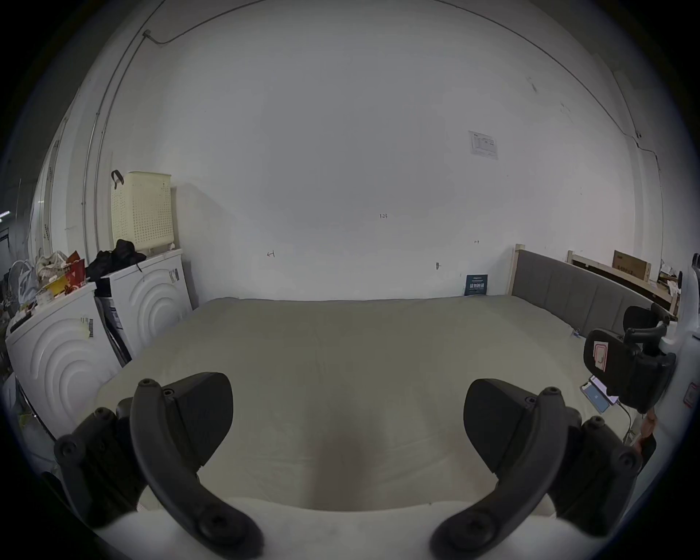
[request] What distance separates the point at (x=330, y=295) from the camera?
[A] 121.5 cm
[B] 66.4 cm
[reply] A
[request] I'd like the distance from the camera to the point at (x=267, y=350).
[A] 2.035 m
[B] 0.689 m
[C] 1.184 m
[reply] B
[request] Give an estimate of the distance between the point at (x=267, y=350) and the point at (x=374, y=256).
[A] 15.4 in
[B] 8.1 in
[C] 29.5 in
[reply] C
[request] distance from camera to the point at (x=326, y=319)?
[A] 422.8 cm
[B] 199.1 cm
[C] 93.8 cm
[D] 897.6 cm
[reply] C
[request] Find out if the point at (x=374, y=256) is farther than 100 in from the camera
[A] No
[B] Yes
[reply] A
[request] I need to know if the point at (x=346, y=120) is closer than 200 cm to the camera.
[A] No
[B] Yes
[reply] B
